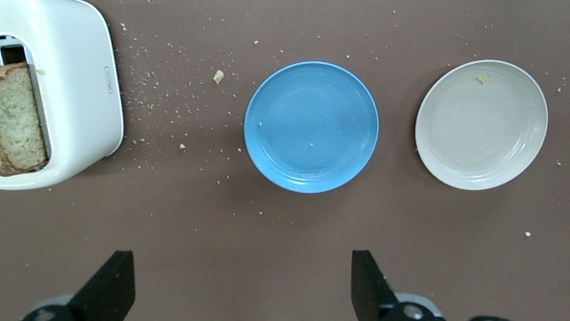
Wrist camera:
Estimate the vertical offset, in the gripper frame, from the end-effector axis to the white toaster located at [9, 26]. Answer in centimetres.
The up/down move of the end effector in its own frame that lines it up with the white toaster located at [9, 26] is 13.9 cm up.
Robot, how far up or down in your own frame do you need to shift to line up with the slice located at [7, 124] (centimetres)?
About 4.0 cm up.
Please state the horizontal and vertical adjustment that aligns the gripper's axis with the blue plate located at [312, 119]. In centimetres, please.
It needs 7.7 cm to the right and 2.6 cm up.
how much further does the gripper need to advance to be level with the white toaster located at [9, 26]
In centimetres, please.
That'd be 22.8 cm.
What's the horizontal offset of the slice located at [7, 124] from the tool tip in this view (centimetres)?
24.1 cm to the left, more or less.
